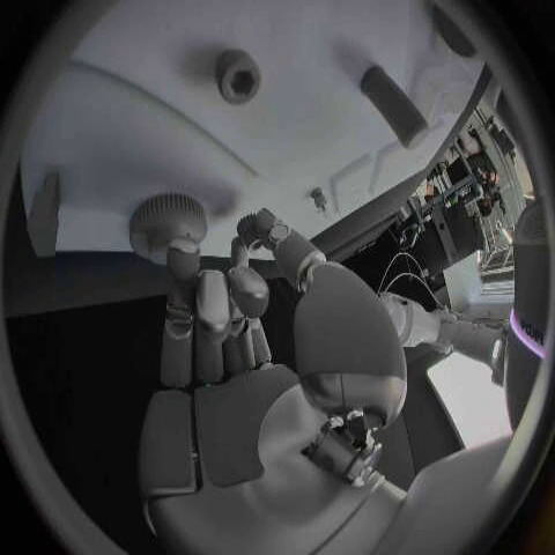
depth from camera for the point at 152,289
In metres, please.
0.19 m
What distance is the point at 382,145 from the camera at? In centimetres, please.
11 cm
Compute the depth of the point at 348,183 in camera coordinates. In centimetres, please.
16 cm
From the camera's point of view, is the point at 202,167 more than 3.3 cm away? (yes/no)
Yes
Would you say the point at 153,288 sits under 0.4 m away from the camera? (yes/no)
Yes
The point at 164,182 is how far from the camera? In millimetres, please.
73 mm
